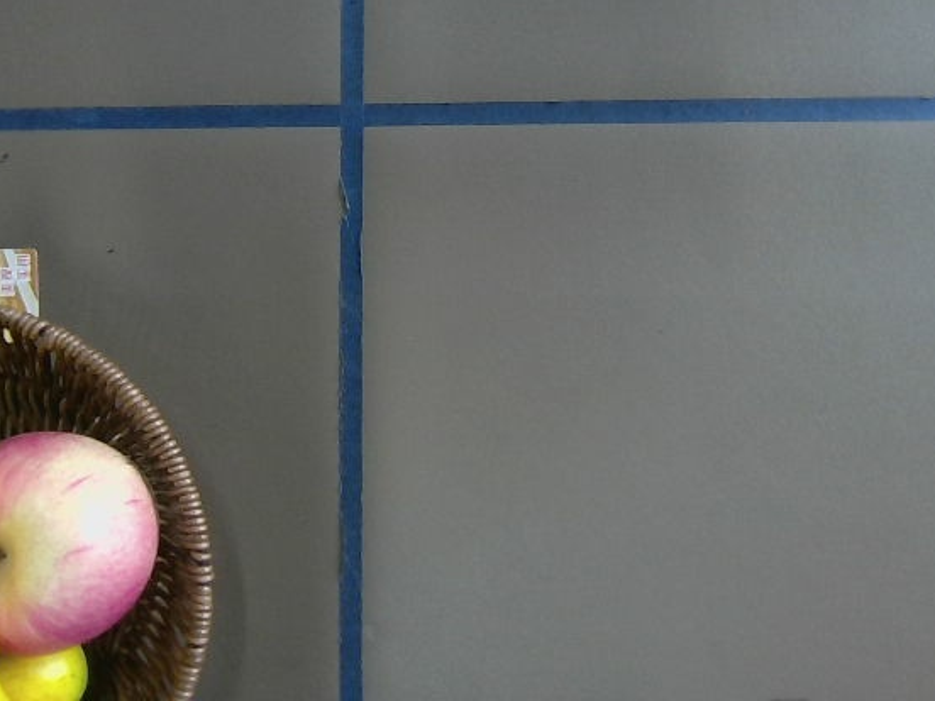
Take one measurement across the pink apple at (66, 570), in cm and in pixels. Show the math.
Real size: about 7.5 cm
Edge pixels: (66, 434), (66, 645)
Size in the image = 645 - 434 = 211 px
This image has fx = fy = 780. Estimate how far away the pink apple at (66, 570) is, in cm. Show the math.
Depth = focal length * real size / size in the image = 780 * 7.5 / 211 = 27.7 cm
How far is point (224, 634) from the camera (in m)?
0.353
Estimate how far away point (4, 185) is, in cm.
35.6
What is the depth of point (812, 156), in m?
0.338
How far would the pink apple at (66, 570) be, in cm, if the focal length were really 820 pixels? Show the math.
Depth = focal length * real size / size in the image = 820 * 7.5 / 211 = 29.1 cm
